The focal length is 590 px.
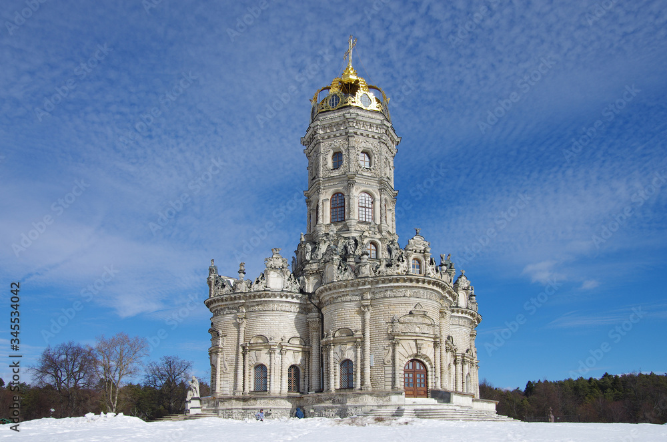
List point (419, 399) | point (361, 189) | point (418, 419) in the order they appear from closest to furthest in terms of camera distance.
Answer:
point (418, 419) → point (419, 399) → point (361, 189)

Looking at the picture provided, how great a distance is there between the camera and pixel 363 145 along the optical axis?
45.7m

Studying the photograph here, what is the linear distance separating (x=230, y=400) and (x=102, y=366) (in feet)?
59.0

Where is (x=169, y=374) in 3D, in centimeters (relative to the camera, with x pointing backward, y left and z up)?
(-6525, 1809, -1691)

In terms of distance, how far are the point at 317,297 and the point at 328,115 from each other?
15.1 meters

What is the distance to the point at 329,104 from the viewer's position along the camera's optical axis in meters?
47.0

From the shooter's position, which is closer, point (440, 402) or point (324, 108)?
point (440, 402)

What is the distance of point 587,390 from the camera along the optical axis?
261 ft

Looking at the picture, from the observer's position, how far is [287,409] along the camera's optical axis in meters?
37.1

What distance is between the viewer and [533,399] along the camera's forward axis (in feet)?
262

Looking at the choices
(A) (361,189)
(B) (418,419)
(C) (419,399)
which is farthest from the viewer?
(A) (361,189)

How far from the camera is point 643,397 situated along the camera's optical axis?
69500 mm

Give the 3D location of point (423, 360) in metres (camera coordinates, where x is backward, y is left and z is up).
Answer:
(-34.22, -5.24, -8.06)

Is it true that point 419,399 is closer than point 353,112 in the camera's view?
Yes

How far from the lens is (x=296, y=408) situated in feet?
122

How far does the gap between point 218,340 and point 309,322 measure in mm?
6304

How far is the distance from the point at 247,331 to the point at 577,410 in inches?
1981

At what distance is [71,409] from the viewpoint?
5541 cm

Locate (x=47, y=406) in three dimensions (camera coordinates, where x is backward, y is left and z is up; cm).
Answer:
(-5891, 2858, -1853)

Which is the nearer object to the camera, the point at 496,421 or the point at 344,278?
the point at 496,421

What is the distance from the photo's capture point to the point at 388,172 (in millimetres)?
46719

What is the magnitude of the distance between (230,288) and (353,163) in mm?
13094

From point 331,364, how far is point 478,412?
9.26m
